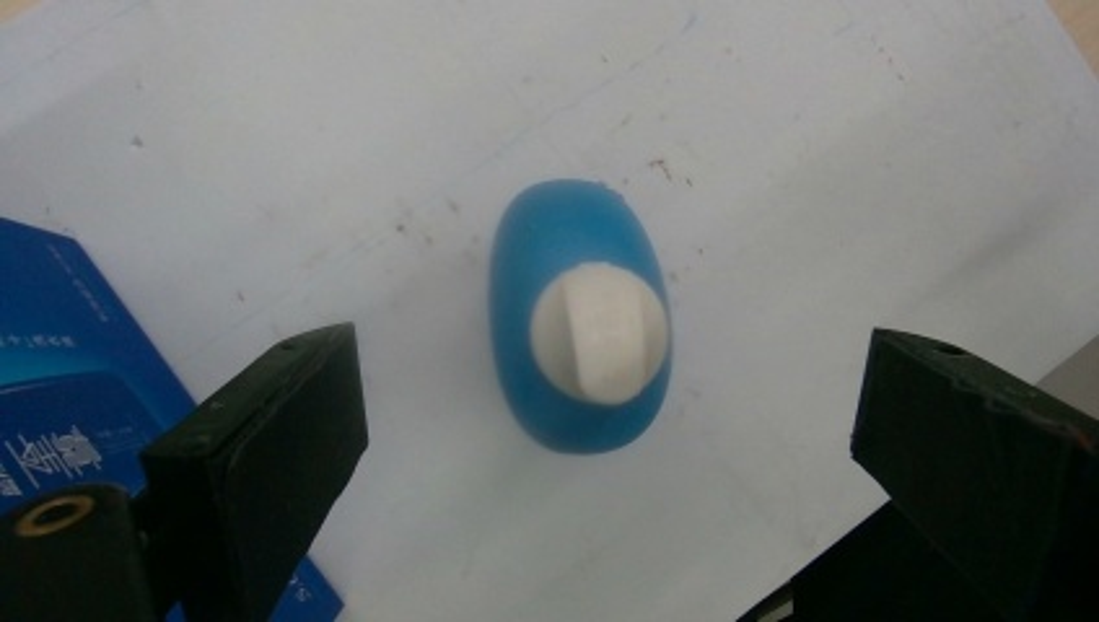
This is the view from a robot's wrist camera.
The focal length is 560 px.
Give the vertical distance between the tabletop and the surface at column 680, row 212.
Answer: It's 0.000 m up.
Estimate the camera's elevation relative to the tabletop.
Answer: The camera is at 0.319 m.
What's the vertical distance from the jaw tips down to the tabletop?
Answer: The tips are 0.207 m up.
